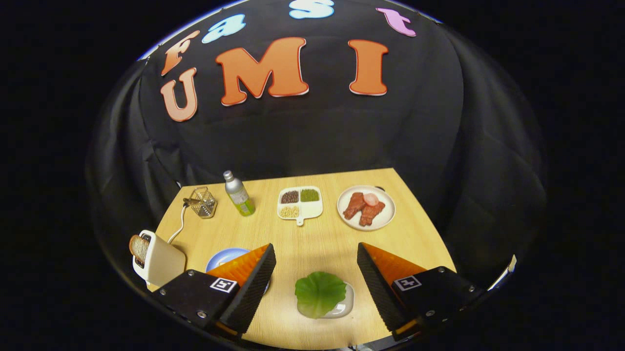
Prompt: For the surface at x=374, y=170 and the blue plate at x=225, y=257, whose distance to the camera is larger? Answer in JSON.
Response: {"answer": "surface at x=374, y=170"}

Prompt: Depth-wise, the round green leaf at x=320, y=292 or the surface at x=417, y=205: which comes first? Answer in JSON.
Response: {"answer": "round green leaf at x=320, y=292"}

Prompt: What distance is the surface at x=313, y=143 from the camera at (inches)? Answer in JSON.
Response: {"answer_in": 23.8}

Prompt: For this image, determine the depth of the surface at x=284, y=73. Give it in inches. Answer in JSON.
Response: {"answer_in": 15.7}

Prompt: The surface at x=354, y=192 is how far from the camera (inches)? Answer in JSON.
Response: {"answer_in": 22.6}

